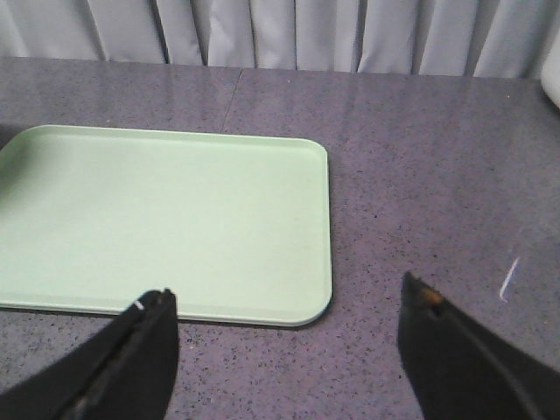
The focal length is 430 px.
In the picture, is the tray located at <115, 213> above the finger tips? yes
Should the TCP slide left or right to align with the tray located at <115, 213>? left
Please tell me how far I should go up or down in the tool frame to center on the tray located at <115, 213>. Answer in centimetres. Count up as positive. -9.4
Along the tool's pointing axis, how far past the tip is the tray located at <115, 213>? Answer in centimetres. 30.0
